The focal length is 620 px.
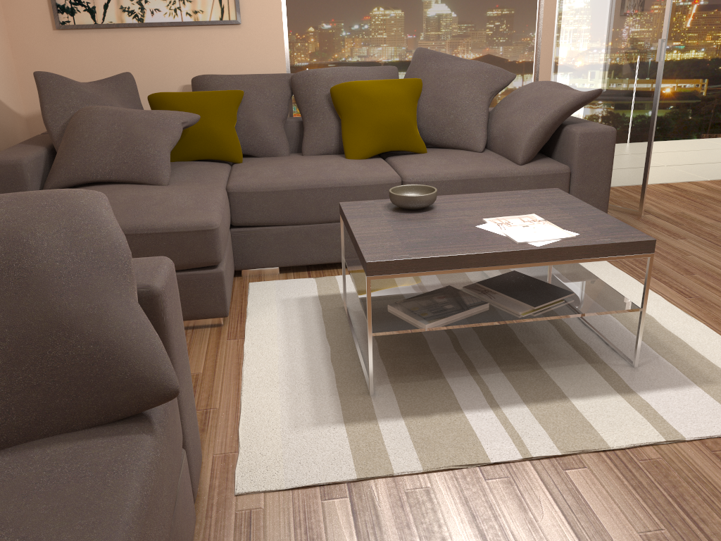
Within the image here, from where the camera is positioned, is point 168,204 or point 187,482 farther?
point 168,204

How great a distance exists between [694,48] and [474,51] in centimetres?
514

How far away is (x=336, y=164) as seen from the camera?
3775 mm

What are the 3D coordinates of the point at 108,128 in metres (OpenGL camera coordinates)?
(-1.38, 0.78, -3.41)

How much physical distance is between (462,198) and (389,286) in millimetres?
609

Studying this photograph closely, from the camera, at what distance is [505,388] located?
7.99 feet

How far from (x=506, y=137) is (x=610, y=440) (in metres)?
2.21

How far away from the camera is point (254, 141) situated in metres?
4.19

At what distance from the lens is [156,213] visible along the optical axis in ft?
9.59

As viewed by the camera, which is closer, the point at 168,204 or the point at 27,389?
the point at 27,389

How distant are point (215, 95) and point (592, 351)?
2.84 meters

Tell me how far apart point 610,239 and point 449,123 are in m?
1.93

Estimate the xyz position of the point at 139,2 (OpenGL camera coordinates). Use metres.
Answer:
(-1.54, 1.86, -4.35)

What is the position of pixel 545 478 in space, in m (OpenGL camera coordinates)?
(0.58, -0.65, -1.96)

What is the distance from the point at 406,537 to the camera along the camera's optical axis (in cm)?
175

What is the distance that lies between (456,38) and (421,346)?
2948mm

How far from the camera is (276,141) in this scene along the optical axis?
13.8 ft

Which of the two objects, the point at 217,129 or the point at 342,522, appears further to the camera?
the point at 217,129

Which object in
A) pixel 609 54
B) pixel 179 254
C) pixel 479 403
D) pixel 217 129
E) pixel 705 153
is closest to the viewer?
pixel 479 403

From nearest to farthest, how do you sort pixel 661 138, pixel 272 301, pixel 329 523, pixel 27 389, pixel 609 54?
pixel 27 389 < pixel 329 523 < pixel 272 301 < pixel 609 54 < pixel 661 138

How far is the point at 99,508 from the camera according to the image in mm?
1100

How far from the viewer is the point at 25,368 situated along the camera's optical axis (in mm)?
1260

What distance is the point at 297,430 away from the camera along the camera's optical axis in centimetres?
222
